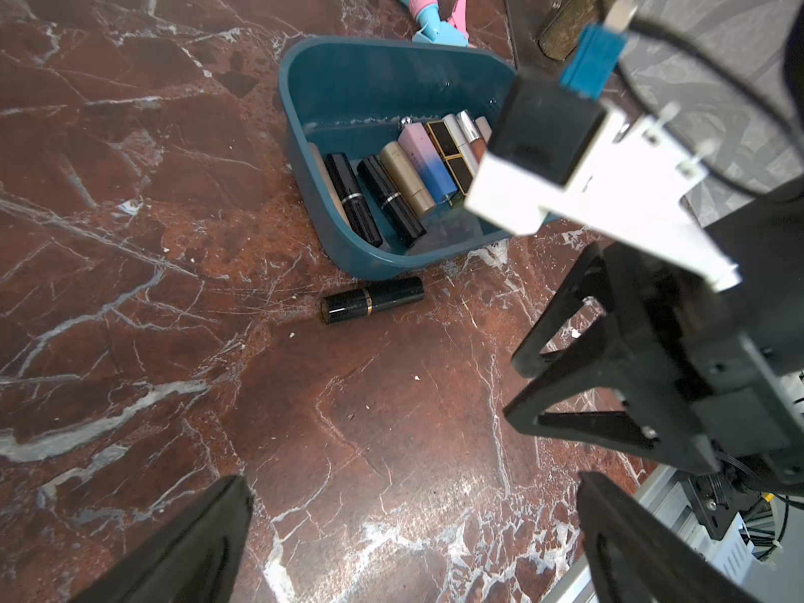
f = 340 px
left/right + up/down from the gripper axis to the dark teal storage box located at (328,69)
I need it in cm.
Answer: 6.1 left; 11.8 up
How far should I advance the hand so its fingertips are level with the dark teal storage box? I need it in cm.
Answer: 23.3
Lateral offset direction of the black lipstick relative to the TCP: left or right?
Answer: left
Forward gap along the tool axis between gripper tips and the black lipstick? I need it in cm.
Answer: 15.6
